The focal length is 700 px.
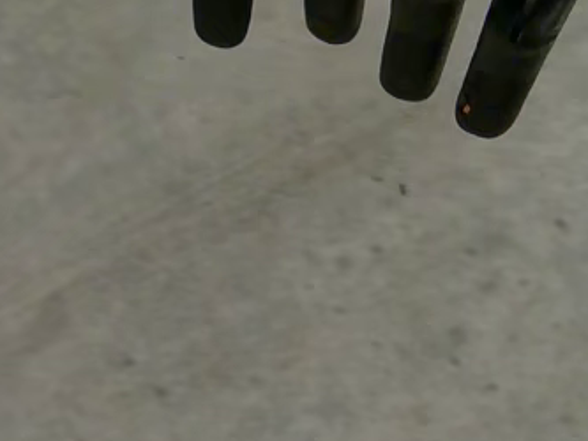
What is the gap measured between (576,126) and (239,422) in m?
0.364

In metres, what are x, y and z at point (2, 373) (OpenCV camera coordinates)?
(-0.258, 0.135, 0.581)

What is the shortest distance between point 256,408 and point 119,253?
184 mm

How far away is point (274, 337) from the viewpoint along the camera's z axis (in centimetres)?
57.3

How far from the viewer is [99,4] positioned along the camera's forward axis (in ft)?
2.261

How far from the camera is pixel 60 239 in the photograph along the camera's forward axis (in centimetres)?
61.6

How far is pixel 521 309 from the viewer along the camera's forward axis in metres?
0.565

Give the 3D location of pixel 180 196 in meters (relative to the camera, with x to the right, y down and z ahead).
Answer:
(-0.101, -0.021, 0.618)

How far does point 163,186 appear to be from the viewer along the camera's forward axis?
0.623m

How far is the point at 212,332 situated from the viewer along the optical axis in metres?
0.578

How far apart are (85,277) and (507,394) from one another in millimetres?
361

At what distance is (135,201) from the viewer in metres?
0.621

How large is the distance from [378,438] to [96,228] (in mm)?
303

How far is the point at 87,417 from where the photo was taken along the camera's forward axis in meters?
0.563

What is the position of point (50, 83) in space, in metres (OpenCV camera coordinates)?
(-0.237, -0.134, 0.667)

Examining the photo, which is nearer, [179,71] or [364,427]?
[364,427]

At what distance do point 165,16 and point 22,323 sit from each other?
32.1cm

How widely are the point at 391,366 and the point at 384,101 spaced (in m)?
0.229

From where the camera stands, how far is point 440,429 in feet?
1.776
